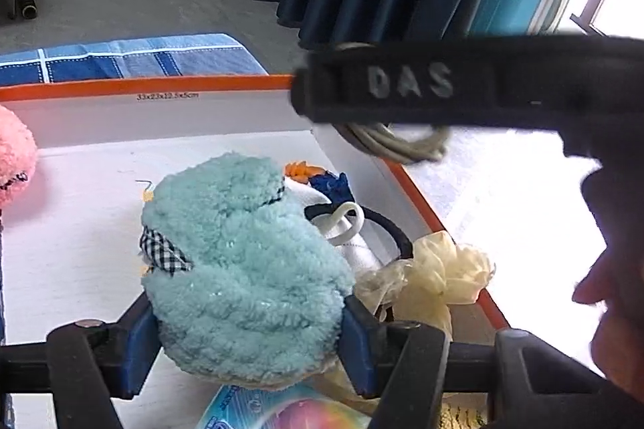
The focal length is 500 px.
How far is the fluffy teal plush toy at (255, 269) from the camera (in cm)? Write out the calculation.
Actual size ≈ 5.1 cm
Edge pixels: (151, 304), (331, 245)
Size in pixels = √((331 - 151)² + (304 - 245)²) = 189 px
Distance from the camera = focal length × actual size / size in pixels = 500 × 5.1 / 189 = 13.5 cm
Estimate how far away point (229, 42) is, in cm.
44.7
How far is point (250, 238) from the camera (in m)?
0.131
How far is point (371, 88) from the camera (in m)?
0.101
